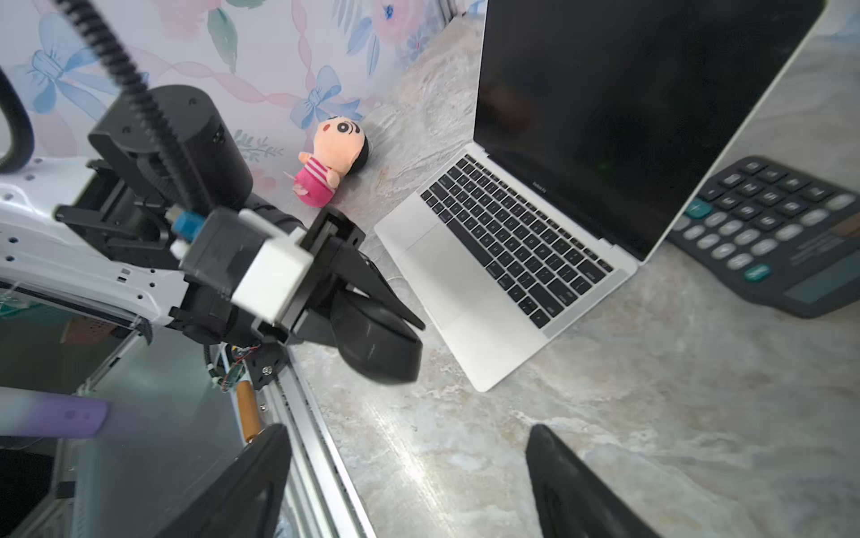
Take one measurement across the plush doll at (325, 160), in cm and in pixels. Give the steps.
Actual size ≈ 16.7 cm
Edges: (295, 192), (359, 126)
Size in pixels = √((359 - 295)² + (192 - 126)²) = 92 px
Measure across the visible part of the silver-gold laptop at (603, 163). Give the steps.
Actual size ≈ 28.6 cm
Edges: (480, 76), (677, 216)
Size in pixels = √((677 - 480)² + (216 - 76)²) = 242 px
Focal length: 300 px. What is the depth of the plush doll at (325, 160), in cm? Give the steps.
Depth = focal length × actual size / size in pixels = 300 × 16.7 / 92 = 54.5 cm
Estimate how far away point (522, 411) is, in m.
0.317
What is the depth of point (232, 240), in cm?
13.2
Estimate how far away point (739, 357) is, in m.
0.265
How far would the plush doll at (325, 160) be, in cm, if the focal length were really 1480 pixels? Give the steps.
Depth = focal length × actual size / size in pixels = 1480 × 16.7 / 92 = 268.7 cm
